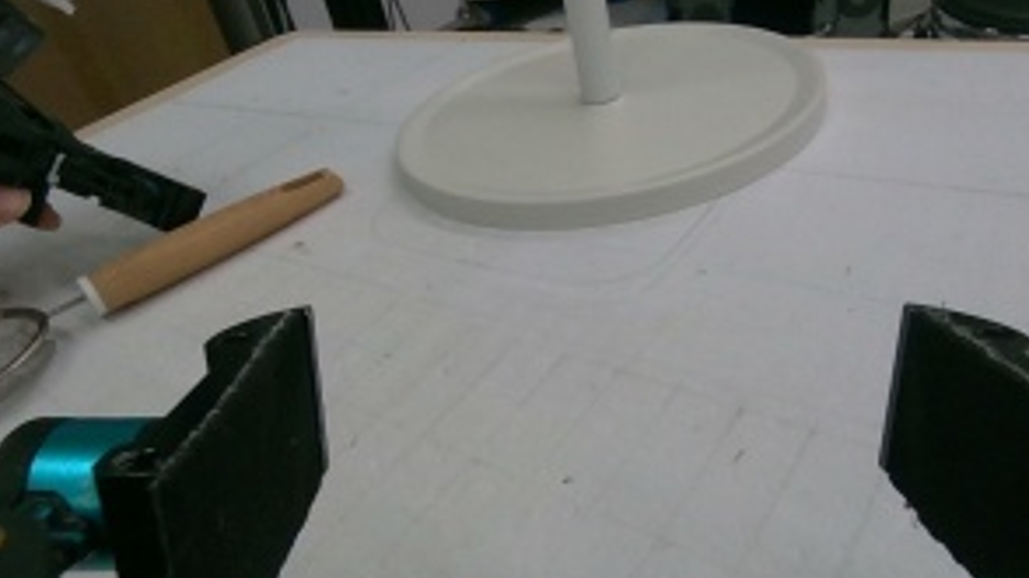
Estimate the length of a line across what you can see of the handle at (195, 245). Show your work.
True span: about 12.2 cm
Opposite edges: (89, 299), (336, 175)
Apparent span = sqrt((336 - 89)^2 + (299 - 175)^2) = 276 px
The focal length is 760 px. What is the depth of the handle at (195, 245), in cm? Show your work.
Distance = focal length * true span / apparent span = 760 * 12.2 / 276 = 33.6 cm
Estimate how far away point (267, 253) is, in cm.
34.0
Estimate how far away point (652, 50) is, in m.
0.415
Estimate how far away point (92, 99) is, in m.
1.739
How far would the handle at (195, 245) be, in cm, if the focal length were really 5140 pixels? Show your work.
Distance = focal length * true span / apparent span = 5140 * 12.2 / 276 = 227.2 cm
